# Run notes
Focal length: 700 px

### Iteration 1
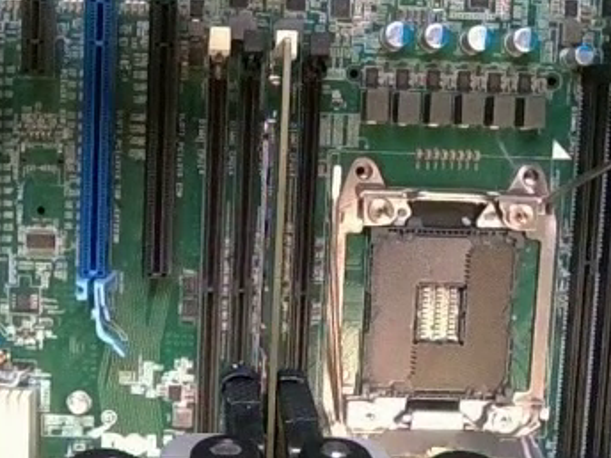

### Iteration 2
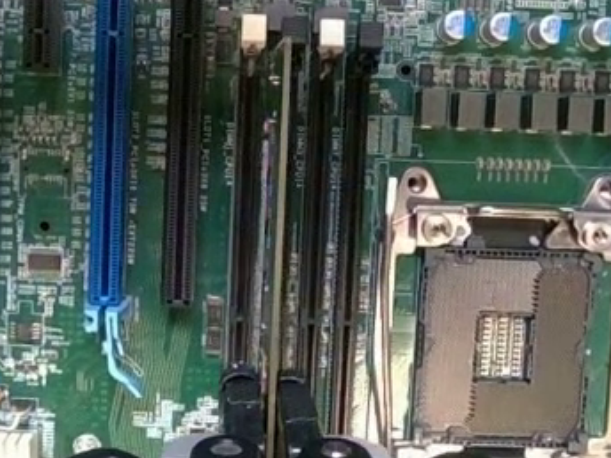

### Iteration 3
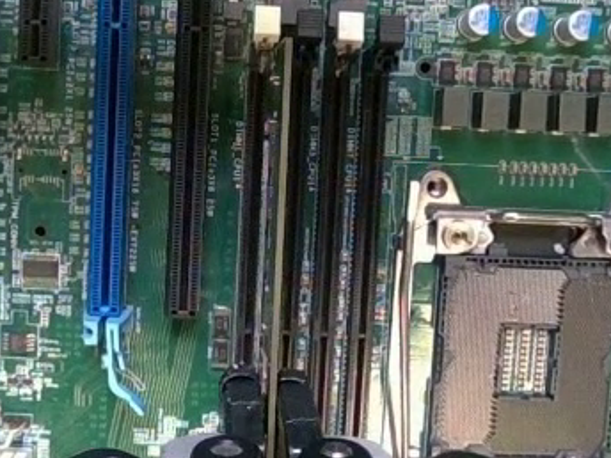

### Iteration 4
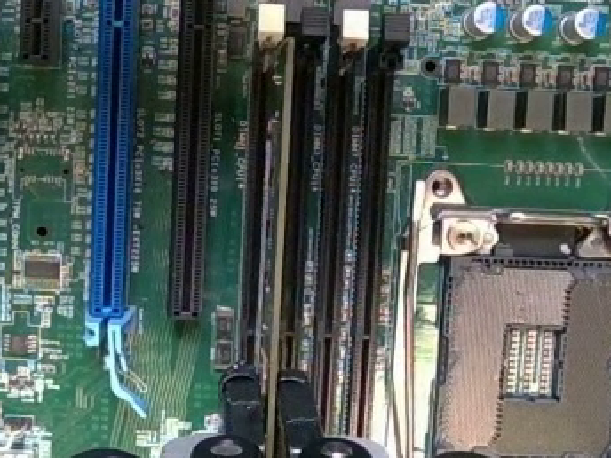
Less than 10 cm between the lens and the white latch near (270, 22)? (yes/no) no
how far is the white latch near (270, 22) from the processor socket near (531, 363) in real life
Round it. approx. 12 cm
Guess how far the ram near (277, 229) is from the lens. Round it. approx. 18 cm
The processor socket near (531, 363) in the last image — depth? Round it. approx. 21 cm
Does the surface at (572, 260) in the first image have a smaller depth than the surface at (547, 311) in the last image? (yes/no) no
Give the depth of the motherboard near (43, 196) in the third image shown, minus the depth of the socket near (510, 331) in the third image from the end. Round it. -3 cm
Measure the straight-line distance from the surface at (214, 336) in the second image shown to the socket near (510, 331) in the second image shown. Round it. approx. 9 cm
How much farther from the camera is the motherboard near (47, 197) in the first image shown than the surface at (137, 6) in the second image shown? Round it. 3 cm
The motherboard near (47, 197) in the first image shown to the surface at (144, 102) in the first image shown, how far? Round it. approx. 5 cm
